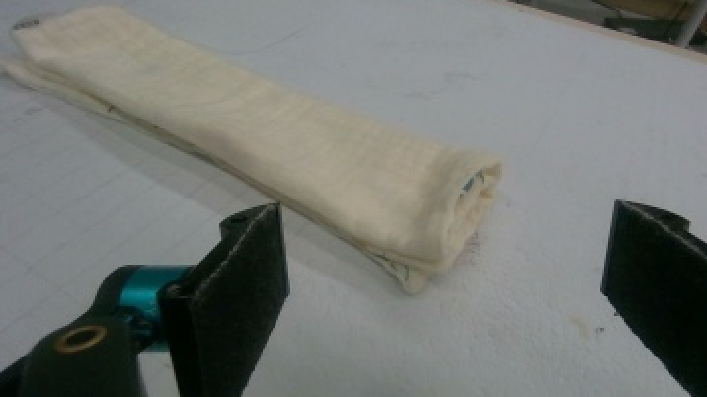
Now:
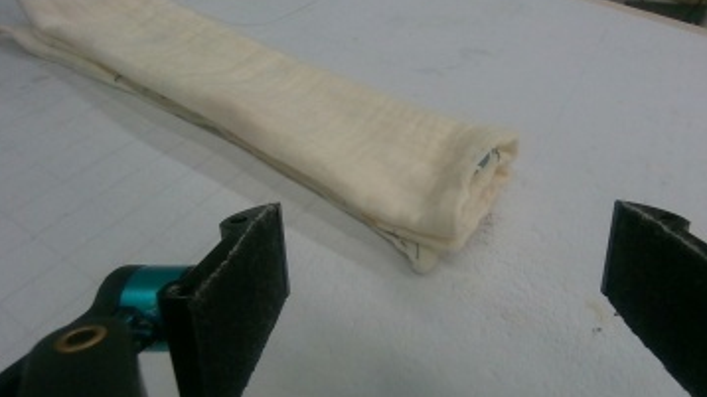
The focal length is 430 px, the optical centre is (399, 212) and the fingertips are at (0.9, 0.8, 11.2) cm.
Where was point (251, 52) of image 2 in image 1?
[242, 81]
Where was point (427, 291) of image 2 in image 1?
[417, 311]
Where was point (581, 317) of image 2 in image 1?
[566, 332]
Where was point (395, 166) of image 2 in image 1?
[384, 191]
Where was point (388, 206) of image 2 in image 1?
[377, 230]
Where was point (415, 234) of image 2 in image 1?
[404, 256]
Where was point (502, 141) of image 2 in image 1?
[486, 164]
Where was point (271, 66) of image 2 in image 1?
[261, 94]
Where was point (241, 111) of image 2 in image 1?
[234, 140]
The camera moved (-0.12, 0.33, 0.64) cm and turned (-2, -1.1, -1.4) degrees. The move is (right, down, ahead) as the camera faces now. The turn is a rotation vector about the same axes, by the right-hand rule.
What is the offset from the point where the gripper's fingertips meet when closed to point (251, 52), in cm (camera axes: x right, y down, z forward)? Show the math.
Same point in image 1: (242, 81)
Lens distortion: small
With the camera's turn undone = (242, 81) rotated by (2, 1.1, 1.4) degrees = (253, 62)
Shift in y = 62 - 52 = 10 px
Pixels from centre = 62 - 212 = -150 px
Depth = (focal length · move down - pixels from centre · move ahead) / shift = (430 · 0.33 - (-150) · 0.64) / 10 = (141.9 - (-96)) / 10 = 237.9 / 10 = 23.8 cm
Right of the camera = (x - centre x) · depth / focal length = (251 - 399) · 23.8 / 430 = -8.2 cm
Down from the camera = (y - centre y) · depth / focal length = (52 - 212) · 23.8 / 430 = -8.9 cm
From the fingertips = (right, down, depth) - fingertips = (-8.2, -8.9, 23.8) - (0.9, 0.8, 11.2) = (-9.1, -9.7, 12.6) cm
Is that point where the fingertips would close? no
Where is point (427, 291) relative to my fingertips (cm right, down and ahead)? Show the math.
Same point in image 1: (417, 311)
Lens distortion: small
With the camera's turn undone = (417, 311) rotated by (2, 1.1, 1.4) degrees = (423, 296)
Shift in y = 296 - 291 = 5 px, too small to triangulate
Estimated depth ≈ 16.6 cm
Right of the camera = (x - centre x) · depth / focal length = (427 - 399) · 16.6 / 430 = 1.1 cm
Down from the camera = (y - centre y) · depth / focal length = (291 - 212) · 16.6 / 430 = 3.0 cm
From the fingertips = (right, down, depth) - fingertips = (1.1, 3.0, 16.6) - (0.9, 0.8, 11.2) = (0.2, 2.2, 5.4) cm
Is that point where the fingertips would close? no
